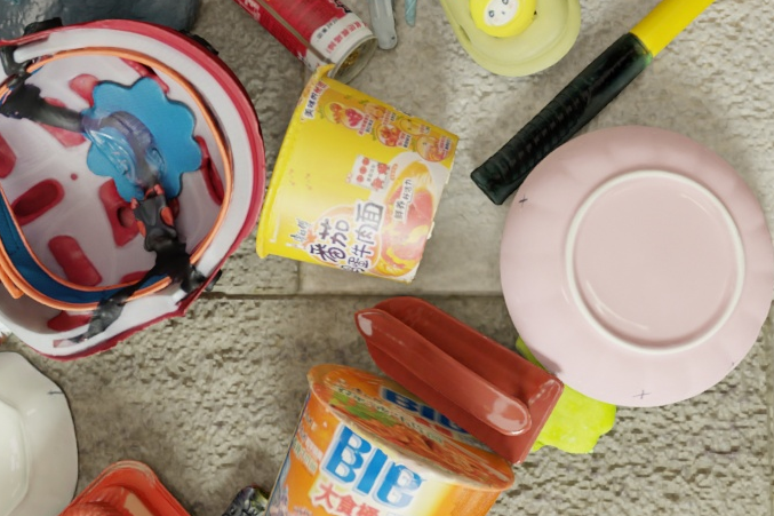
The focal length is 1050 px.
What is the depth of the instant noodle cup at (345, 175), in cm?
72.4
